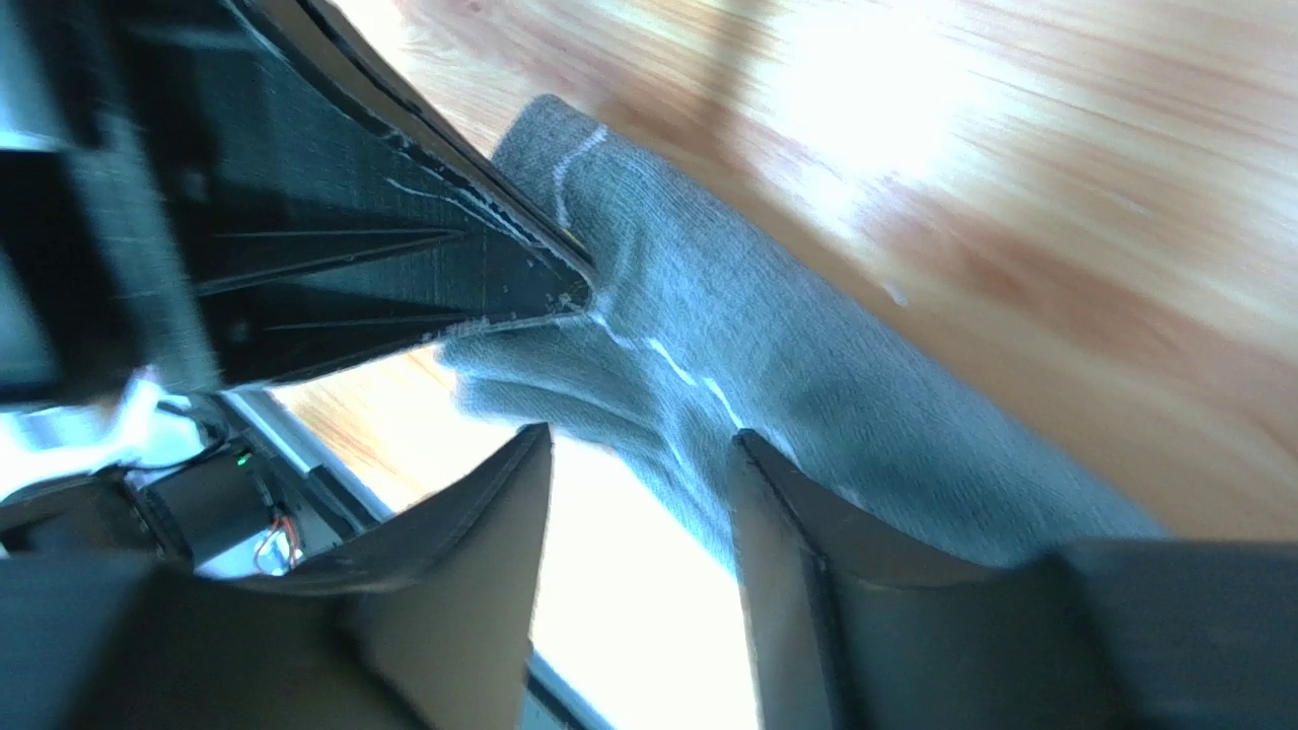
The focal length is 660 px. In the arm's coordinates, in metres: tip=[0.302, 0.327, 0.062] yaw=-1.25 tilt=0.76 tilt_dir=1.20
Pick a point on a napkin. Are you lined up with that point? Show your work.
Napkin: pixel (763, 344)
Going straight down, the gripper lands at: (704, 390)
Gap right in the image ≈ 0.016 m
Gap up in the image ≈ 0.017 m
Image right, in the arm's axes = (cos(yaw), sin(yaw)) = (cos(-1.25), sin(-1.25)) = (0.315, -0.949)
Image up, in the arm's axes = (-sin(yaw), cos(yaw)) = (0.949, 0.315)
Move = gap right × image right + gap up × image up = 0.016 × (0.315, -0.949) + 0.017 × (0.949, 0.315) = (0.021, -0.010) m
Target = tip + move = (0.302, 0.327) + (0.021, -0.010) = (0.323, 0.317) m
Distance to move = √(0.021² + (-0.010)²) = 0.023 m
Lined up (within 0.02 m)? 0.023 ≥ 0.02, so no
